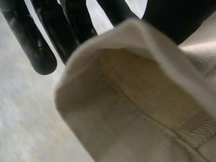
The depth of pixel (98, 23) is 34.0 inches.
Pixel (25, 159) sits 26.3 inches from the camera.
Measured from the camera, pixel (19, 160) is 26.3 inches away.
Measured in 3D, the distance from pixel (91, 2) to pixel (93, 5) is 1.0 inches.
